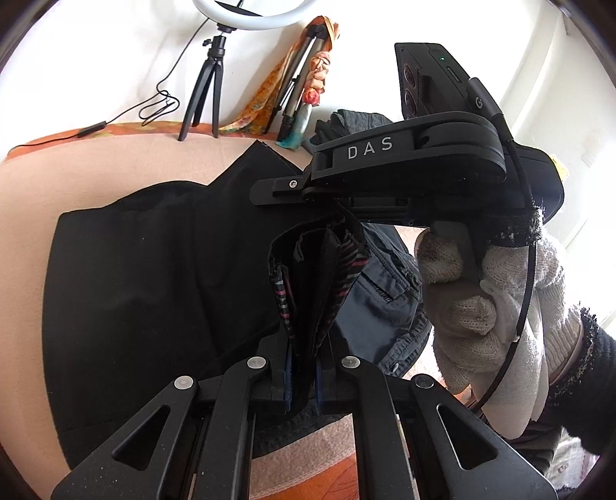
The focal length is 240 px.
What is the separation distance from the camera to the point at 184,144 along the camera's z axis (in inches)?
13.19

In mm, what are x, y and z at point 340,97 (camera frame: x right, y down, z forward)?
(97, -420, 522)

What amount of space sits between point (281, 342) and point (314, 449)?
0.103 m

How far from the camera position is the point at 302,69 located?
0.381 metres

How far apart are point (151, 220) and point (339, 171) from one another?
185 mm

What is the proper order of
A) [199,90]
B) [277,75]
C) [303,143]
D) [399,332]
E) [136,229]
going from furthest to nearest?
[303,143] > [277,75] > [199,90] > [399,332] > [136,229]

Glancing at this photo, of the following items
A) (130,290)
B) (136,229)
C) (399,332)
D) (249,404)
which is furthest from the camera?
(399,332)

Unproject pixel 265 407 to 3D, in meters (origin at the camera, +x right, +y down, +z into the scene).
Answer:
(-0.012, 0.049, 0.065)

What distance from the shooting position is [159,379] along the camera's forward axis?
0.371 ft

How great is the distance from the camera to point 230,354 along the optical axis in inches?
5.41

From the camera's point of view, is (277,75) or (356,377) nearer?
(356,377)

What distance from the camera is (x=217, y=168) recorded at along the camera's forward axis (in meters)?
0.316

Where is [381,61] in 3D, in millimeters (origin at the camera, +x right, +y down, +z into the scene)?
(214, -536, 463)

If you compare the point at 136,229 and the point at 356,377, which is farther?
the point at 136,229

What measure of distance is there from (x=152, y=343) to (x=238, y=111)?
1.668 feet

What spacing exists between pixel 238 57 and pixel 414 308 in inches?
21.40

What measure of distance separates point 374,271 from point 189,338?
0.655ft

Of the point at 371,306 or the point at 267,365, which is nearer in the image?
the point at 267,365

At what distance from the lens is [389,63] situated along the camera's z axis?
0.472m

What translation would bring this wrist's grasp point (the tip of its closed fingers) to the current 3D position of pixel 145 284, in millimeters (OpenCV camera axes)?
(-119, -13, 19)

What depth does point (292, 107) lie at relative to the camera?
425 millimetres

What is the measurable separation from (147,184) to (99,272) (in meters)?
0.147

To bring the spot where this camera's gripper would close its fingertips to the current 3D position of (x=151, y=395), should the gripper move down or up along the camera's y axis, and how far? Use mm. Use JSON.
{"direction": "down", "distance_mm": 50}

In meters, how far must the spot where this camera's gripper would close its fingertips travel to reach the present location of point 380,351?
0.098

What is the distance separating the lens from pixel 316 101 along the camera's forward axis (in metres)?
0.409

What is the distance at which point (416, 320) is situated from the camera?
22.1 centimetres

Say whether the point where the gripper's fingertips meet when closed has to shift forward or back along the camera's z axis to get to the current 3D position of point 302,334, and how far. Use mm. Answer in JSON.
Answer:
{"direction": "back", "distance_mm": 48}
